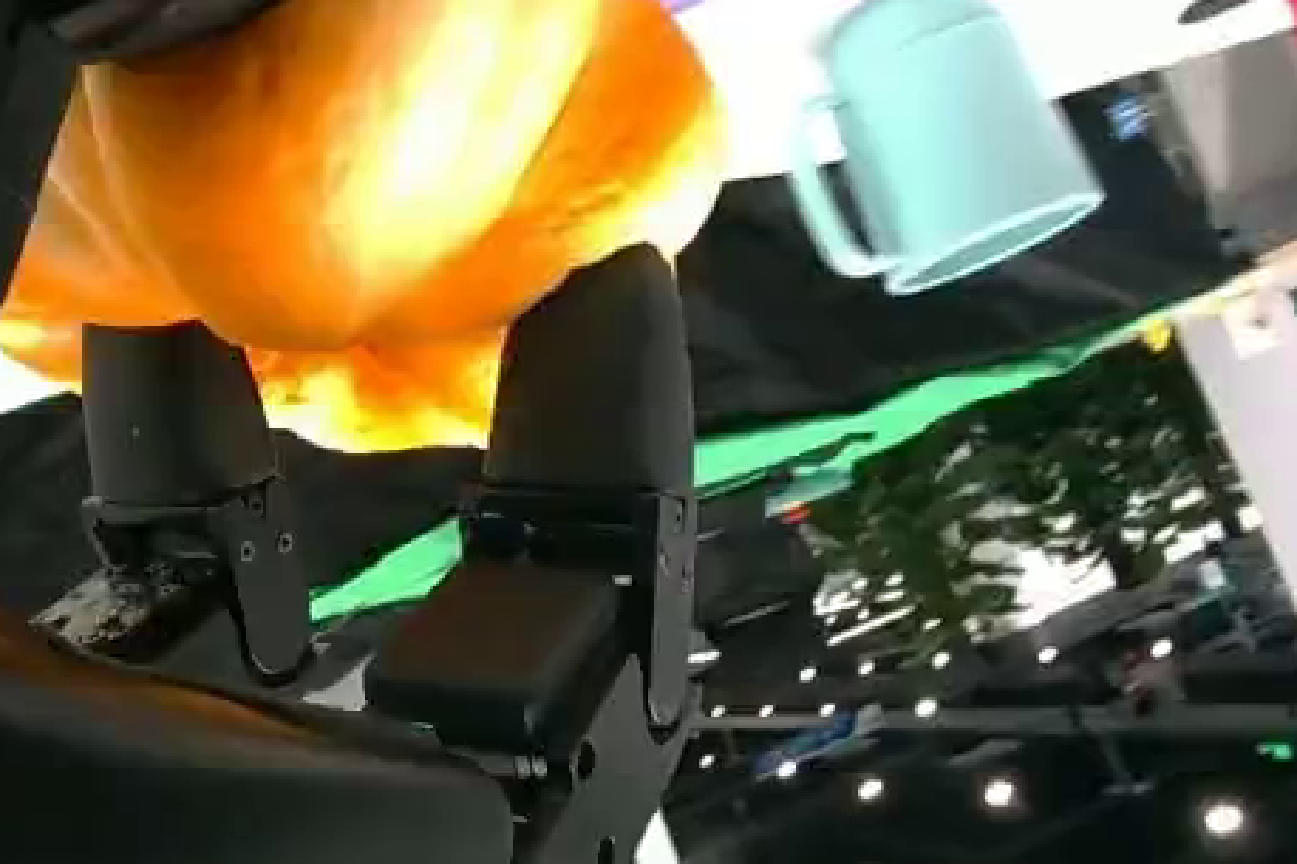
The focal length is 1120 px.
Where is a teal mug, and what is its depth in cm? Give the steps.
Position in the image: (967, 168)
Edge pixels: (796, 200), (1031, 82)
Apparent size = √((1031 − 796)² + (200 − 82)²) = 263 px
True size ≈ 8.9 cm
Distance = focal length × true size ÷ apparent size = 1120 × 8.9 ÷ 263 = 37.9 cm
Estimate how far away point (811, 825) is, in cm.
535.9
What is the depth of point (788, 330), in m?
0.907
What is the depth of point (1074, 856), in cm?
486.5
